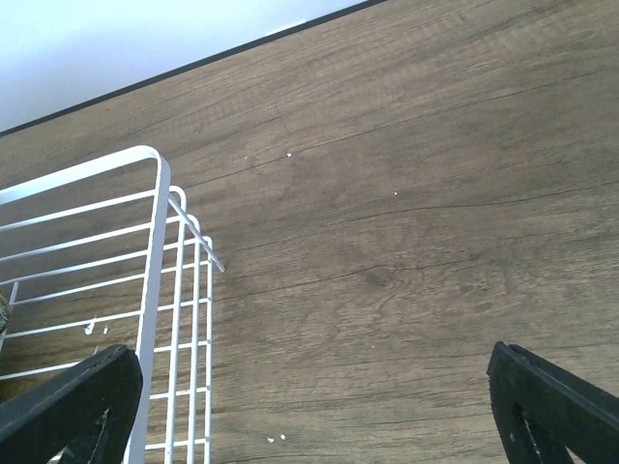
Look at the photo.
**Question:** Can you tell if pixel (x=267, y=414) is more than 400 mm away from the camera?
A. No
B. Yes
**Answer:** A. No

**Question:** Give me the depth of pixel (x=423, y=439).
A. 218 mm
B. 379 mm
**Answer:** A. 218 mm

**Question:** quick q: pixel (x=154, y=380) farther from cam than pixel (x=196, y=145)?
A. No
B. Yes
**Answer:** A. No

**Question:** Using depth, how far is pixel (x=287, y=344) from pixel (x=154, y=380)?
A. 267 mm
B. 107 mm
C. 169 mm
**Answer:** B. 107 mm

**Question:** How much distance separates the camera from pixel (x=92, y=234)?
A. 367 mm
B. 588 mm
**Answer:** A. 367 mm

**Question:** am i right that pixel (x=287, y=344) is further from camera than pixel (x=88, y=215)
A. Yes
B. No
**Answer:** B. No

